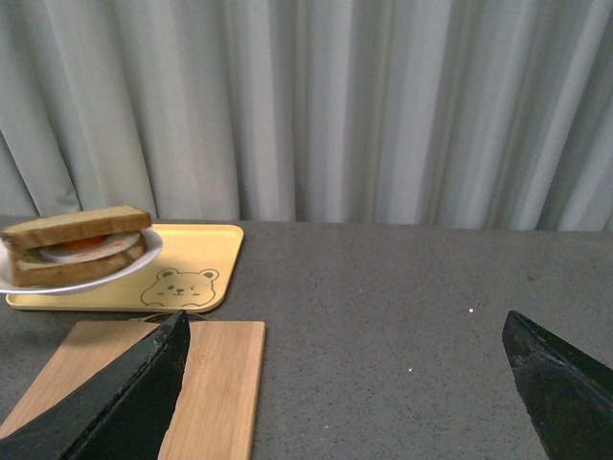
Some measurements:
how far is it the spot at pixel (x=562, y=159) to the spot at pixel (x=369, y=155)
Answer in inches.
13.6 inches.
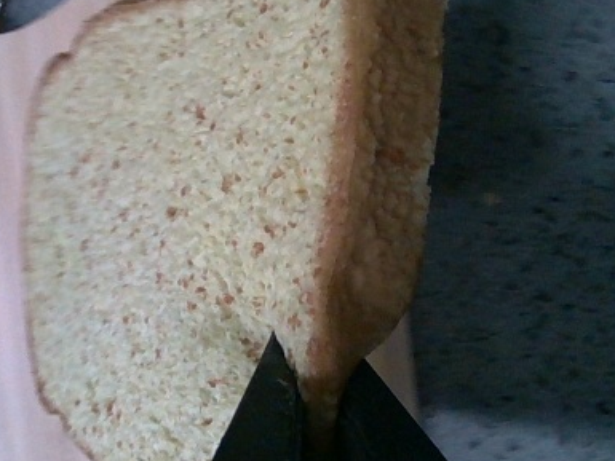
how far is it the spot at pixel (x=87, y=99) to the spot at pixel (x=257, y=441)
Answer in inches.
4.5 inches.
